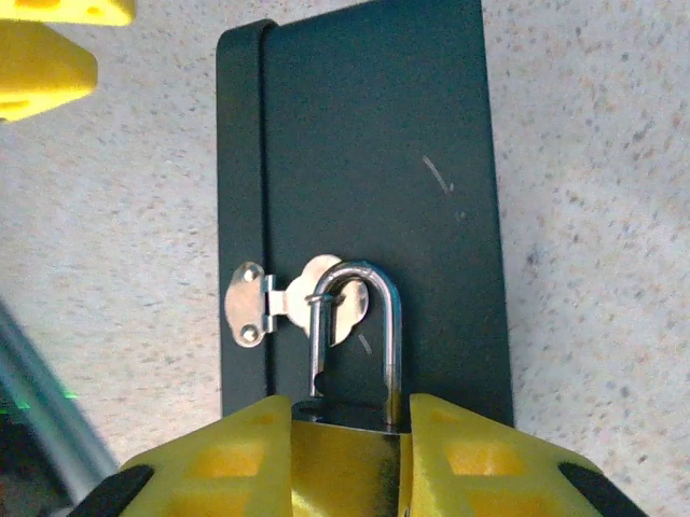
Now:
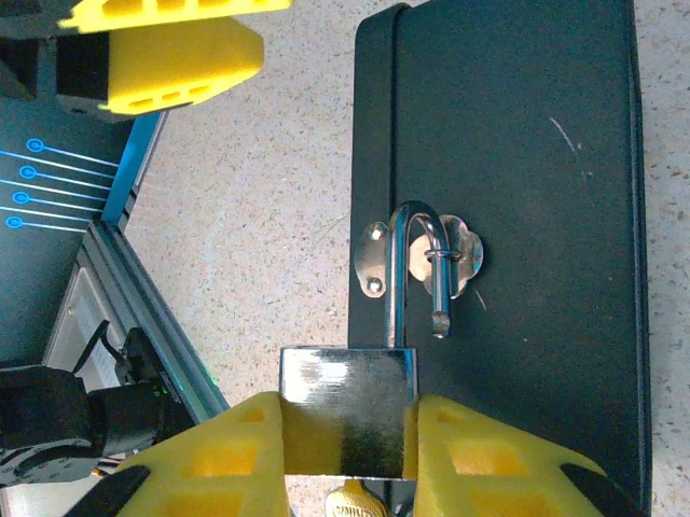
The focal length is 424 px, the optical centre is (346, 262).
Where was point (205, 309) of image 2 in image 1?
[59, 310]
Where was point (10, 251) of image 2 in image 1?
out of view
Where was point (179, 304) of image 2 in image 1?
[22, 302]
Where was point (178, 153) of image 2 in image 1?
hidden
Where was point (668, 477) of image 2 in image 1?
hidden
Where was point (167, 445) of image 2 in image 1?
on the gripper
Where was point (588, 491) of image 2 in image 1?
on the gripper
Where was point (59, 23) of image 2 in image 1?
out of view
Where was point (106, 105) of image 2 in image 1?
out of view
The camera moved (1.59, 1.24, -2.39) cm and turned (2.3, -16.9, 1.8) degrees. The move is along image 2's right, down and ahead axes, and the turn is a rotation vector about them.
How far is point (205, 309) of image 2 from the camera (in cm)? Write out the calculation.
Same point in image 1: (59, 310)
Lens distortion: small
With the camera's turn undone = (59, 310) rotated by (-2.3, 16.9, -1.8) degrees = (215, 326)
Shift in y = 326 - 309 = 17 px
Pixels from centre = 326 - 262 = 64 px
Depth = (focal length · move down - pixels from centre · move ahead) / shift = (424 · 1.24 - 64 · (-2.39)) / 17 = (525.76 - (-152.96)) / 17 = 678.72 / 17 = 39.9 cm
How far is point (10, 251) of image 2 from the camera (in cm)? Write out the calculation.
Same point in image 1: out of view, so can't triangulate
Depth by eye ≈ 56.2 cm
